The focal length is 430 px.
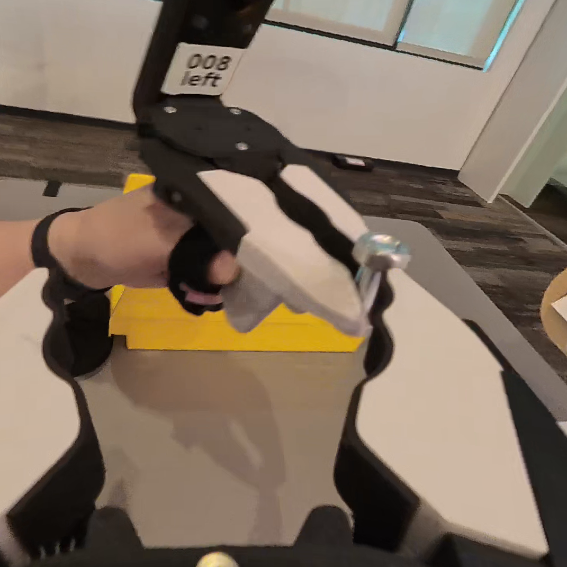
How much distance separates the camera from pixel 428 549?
0.215 feet

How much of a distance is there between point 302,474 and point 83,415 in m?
0.346

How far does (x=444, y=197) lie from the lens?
3203mm

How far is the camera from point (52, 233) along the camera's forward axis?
26.0 cm

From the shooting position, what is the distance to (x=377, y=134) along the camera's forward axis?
317.0cm

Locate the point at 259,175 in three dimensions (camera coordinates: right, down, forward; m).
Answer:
(-0.014, -0.055, 0.216)

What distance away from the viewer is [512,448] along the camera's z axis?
0.077m

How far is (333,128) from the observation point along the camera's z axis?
3050mm

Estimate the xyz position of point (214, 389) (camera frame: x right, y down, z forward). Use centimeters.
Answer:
(-7.3, 10.7, 42.3)

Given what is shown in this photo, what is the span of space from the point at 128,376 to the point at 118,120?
2.641 m

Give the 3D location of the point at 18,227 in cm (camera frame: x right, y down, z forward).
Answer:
(-20.2, -4.2, 29.7)

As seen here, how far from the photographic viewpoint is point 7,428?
0.067m

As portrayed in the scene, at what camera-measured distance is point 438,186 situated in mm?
3346

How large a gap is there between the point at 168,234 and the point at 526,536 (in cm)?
18.7

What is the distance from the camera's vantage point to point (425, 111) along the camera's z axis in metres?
3.164
